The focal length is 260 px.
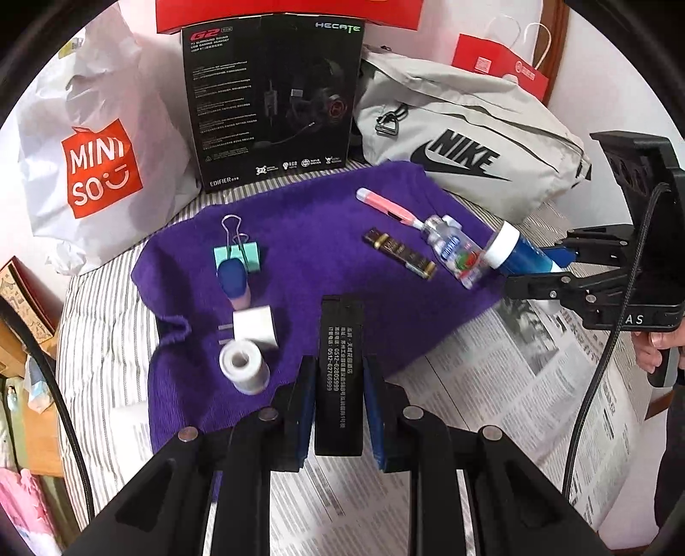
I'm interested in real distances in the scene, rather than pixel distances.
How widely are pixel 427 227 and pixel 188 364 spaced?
0.252 meters

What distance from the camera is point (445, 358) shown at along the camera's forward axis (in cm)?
20.6

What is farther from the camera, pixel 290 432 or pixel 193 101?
pixel 193 101

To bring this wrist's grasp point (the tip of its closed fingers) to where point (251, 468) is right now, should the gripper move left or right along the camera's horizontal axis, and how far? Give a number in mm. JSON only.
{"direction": "left", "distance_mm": 22}

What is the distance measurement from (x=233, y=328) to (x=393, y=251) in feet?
0.534

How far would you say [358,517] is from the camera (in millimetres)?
131

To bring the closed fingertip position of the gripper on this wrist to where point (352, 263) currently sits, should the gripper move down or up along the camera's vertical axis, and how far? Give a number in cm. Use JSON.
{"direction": "up", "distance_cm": 6.7}

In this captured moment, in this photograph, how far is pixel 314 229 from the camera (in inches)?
10.74

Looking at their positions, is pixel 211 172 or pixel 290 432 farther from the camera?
pixel 211 172

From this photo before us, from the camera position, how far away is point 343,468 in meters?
0.153

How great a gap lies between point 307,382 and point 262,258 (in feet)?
0.570

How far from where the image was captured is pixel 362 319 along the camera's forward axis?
0.128 meters

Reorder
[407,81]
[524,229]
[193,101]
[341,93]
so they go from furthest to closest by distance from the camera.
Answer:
[524,229]
[341,93]
[407,81]
[193,101]

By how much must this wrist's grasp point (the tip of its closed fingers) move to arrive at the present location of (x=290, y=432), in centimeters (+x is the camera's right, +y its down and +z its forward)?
(-1.5, 0.6, -5.9)

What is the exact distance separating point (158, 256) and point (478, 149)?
0.400 metres

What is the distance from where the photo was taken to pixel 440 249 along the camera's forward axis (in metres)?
0.251

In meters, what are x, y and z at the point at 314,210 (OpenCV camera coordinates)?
(-0.027, -0.098, 0.287)

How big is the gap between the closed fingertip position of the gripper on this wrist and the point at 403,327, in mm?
101

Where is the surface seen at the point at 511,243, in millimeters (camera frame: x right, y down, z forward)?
(119, -37, 150)

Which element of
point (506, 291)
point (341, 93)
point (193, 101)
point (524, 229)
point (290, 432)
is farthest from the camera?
point (524, 229)

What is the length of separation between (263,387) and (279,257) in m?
0.126

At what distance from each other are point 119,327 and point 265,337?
0.168m

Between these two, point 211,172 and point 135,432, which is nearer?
point 135,432

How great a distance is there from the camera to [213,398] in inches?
6.31

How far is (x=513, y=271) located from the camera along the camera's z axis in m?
0.156

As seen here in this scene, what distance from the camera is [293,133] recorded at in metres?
0.289

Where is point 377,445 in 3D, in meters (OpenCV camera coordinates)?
(0.013, 0.048, 0.074)
